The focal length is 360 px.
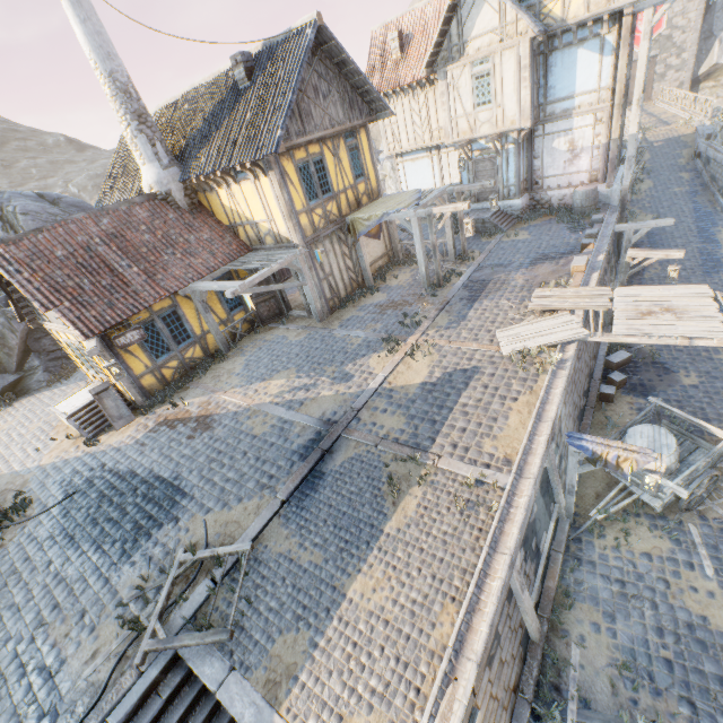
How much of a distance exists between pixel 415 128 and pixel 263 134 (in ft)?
39.9

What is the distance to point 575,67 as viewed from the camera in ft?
48.2

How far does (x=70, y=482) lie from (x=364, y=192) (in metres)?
14.2

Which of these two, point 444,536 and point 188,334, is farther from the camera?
point 188,334

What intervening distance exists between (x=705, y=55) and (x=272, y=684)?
5763 cm

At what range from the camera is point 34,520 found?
29.5 feet

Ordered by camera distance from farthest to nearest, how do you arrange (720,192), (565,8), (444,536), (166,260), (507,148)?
(720,192) → (507,148) → (565,8) → (166,260) → (444,536)

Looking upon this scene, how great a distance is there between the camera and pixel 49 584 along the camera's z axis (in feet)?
23.9

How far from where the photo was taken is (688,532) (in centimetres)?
808

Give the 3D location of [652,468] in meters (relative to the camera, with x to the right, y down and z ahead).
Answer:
(5.29, 1.94, 6.57)

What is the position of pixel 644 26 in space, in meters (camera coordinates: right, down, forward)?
(10.18, -12.05, 13.01)

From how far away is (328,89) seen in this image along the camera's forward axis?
12.5 metres

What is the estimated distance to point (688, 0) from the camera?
33.4 m

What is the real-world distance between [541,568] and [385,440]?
404 centimetres

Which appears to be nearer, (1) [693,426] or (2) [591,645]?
(2) [591,645]

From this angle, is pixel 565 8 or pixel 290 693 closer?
pixel 290 693

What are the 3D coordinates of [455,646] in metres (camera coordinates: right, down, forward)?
(1.24, 3.75, 4.76)

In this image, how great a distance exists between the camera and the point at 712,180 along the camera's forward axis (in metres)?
19.6

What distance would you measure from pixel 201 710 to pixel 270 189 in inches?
502

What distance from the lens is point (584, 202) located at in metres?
16.0

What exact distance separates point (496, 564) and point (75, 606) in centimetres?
765

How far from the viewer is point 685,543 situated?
7.92m

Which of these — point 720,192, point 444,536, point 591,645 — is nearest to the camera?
point 444,536
